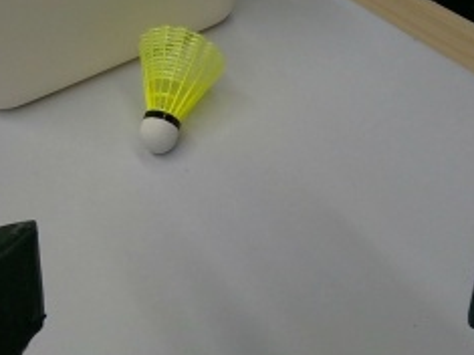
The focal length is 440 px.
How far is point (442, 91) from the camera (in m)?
0.34
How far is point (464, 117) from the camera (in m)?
0.33
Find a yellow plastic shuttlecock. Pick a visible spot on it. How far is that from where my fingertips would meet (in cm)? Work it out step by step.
Where the fingertips would meet: pixel (245, 227), depth ≈ 11.2 cm
Yellow plastic shuttlecock: pixel (180, 57), depth ≈ 29.9 cm
Ahead = object depth - fingertip depth = 29.9 - 11.2 = 18.7 cm
Right of the fingertips ≈ -3.0 cm
Down from the fingertips ≈ -10.5 cm
Distance = √(ahead² + right² + down²) = √(18.7² + (-3.0)² + (-10.5)²) = 21.7 cm
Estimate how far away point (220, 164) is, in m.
0.30
